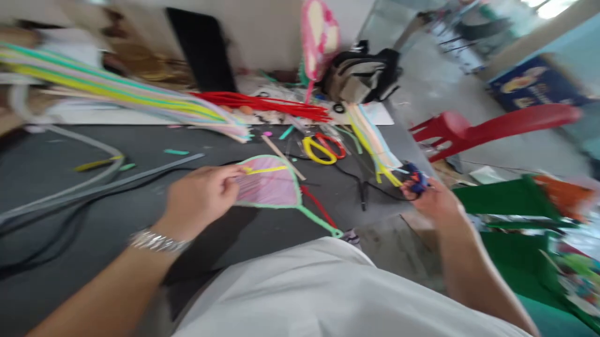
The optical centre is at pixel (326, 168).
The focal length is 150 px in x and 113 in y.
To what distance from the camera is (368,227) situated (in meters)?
1.056

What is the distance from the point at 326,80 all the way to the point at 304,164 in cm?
34.7

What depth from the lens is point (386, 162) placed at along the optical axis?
40.4cm

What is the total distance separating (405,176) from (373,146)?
0.471 ft

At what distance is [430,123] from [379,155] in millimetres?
1298

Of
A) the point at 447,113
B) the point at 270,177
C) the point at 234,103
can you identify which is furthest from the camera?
the point at 447,113

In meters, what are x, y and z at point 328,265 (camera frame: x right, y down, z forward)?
(0.003, 0.188, 0.222)

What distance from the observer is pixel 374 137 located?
418 millimetres

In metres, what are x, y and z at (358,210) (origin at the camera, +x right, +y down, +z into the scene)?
(0.074, 0.135, 0.358)

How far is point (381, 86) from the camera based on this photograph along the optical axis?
0.443 metres

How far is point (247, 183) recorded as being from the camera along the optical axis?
0.293m

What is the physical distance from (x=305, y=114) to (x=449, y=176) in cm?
170.5

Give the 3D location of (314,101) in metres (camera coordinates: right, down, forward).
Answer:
(-0.036, -0.260, 0.449)

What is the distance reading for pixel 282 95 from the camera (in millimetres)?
419

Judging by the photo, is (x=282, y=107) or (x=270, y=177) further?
(x=282, y=107)

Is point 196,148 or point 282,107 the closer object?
point 196,148

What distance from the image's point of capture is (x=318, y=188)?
34.0 centimetres

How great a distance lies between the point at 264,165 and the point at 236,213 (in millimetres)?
129

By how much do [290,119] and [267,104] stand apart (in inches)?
2.60

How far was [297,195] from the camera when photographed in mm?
316

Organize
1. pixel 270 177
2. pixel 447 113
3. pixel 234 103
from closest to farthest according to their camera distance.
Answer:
pixel 270 177
pixel 234 103
pixel 447 113

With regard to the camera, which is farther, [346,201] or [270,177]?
[346,201]

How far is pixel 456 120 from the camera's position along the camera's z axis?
4.431 ft
